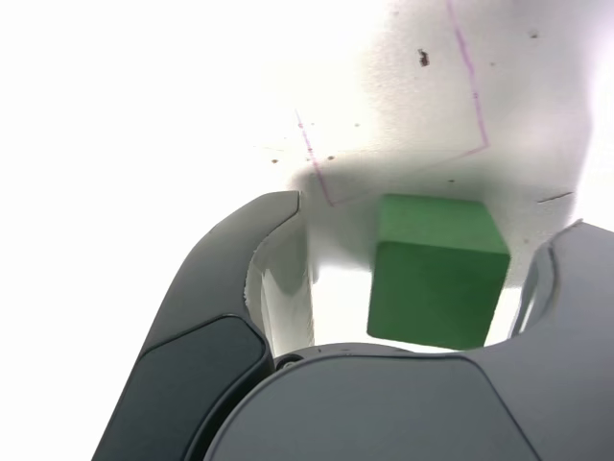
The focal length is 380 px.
I'm wondering whether the green cube is less wide than 9 cm. Write 1 for yes and 0 for no.
=> 1
How far away from the viewer does the green cube sit?
=> 11.7 cm
